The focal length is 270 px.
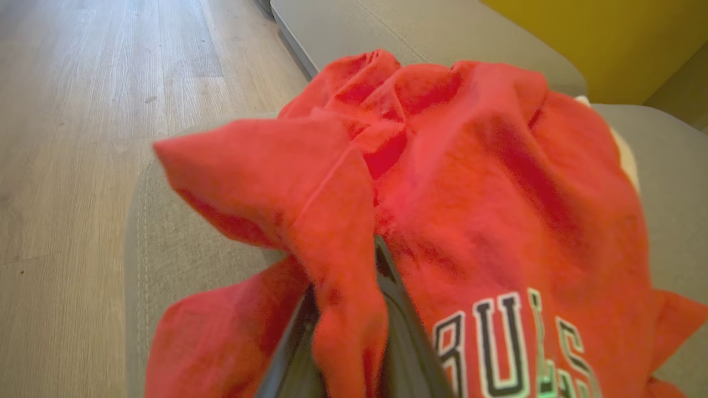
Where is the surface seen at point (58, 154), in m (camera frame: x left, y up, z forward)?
(0.708, 0.112, 0.632)

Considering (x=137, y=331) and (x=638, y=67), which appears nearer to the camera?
(x=137, y=331)

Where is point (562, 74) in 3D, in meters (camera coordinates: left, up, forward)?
(-0.500, 0.304, 0.645)

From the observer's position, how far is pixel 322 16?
81.1 cm

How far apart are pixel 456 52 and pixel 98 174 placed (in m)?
0.848

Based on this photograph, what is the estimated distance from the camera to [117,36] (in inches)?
41.87

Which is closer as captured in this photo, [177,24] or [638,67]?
[638,67]

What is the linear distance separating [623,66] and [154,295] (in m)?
1.240

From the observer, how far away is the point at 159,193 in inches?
8.60

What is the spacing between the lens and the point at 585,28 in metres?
0.797

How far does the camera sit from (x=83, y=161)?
2.080 feet

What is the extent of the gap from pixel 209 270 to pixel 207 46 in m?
1.299

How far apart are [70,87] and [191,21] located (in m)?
0.719

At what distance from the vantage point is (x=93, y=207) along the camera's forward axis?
22.23 inches

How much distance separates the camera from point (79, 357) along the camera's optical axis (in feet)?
1.308

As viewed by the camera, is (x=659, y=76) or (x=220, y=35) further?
(x=220, y=35)

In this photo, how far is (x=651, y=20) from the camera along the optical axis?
71.4 cm
